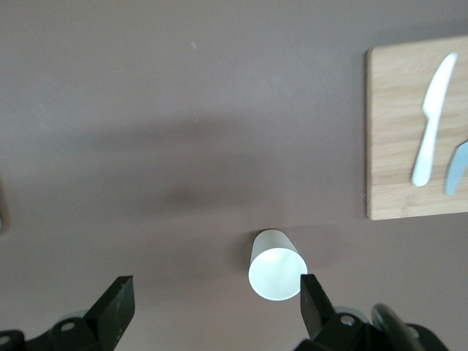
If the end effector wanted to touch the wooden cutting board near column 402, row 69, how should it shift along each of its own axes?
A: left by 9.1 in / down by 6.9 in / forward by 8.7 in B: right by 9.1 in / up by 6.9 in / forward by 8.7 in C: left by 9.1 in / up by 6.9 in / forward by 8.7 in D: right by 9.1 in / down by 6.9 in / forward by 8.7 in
B: right by 9.1 in / up by 6.9 in / forward by 8.7 in
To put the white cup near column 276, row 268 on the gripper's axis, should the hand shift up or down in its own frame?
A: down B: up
A: down
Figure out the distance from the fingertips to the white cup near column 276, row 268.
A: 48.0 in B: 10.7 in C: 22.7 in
B: 10.7 in
